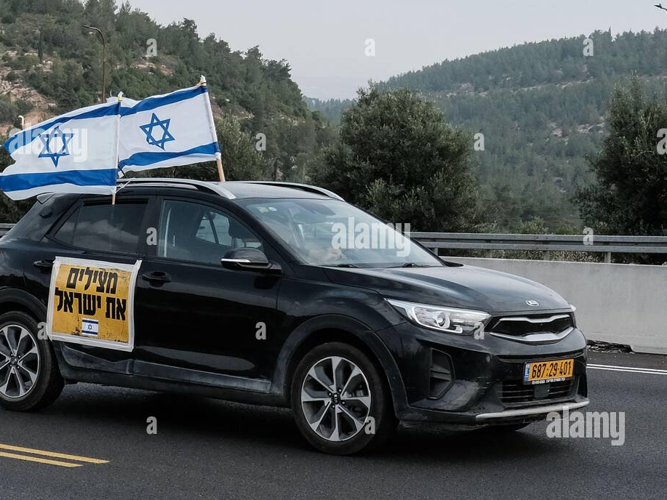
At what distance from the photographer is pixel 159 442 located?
310 inches

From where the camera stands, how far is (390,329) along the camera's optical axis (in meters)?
6.96

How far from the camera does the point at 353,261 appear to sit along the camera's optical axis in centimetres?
772

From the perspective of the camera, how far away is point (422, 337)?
6.89m

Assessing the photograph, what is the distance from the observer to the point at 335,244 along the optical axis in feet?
26.0

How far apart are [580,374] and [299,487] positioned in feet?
6.93

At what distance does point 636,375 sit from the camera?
11.6 meters

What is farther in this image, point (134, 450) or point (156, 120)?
point (156, 120)

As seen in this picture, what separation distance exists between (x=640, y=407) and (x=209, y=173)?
40862 millimetres

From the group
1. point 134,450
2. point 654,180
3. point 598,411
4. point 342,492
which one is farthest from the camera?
point 654,180

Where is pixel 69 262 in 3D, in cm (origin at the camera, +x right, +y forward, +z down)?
(-199, 863, 10)

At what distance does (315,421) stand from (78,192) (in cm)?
297

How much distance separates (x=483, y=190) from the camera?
43540mm

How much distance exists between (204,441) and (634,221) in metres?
29.2

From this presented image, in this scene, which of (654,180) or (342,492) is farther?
(654,180)

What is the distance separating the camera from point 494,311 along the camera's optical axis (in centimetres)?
696

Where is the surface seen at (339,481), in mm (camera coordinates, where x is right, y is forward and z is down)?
(34, 6642, 1359)

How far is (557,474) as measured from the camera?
6.95 meters

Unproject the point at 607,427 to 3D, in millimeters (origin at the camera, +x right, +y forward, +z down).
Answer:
(2074, 8506, 1345)

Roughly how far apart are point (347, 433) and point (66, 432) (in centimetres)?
226

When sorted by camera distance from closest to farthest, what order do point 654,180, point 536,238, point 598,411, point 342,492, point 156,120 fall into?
point 342,492
point 598,411
point 156,120
point 536,238
point 654,180

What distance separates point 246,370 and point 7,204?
46.9m

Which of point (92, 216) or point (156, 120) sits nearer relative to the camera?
point (92, 216)
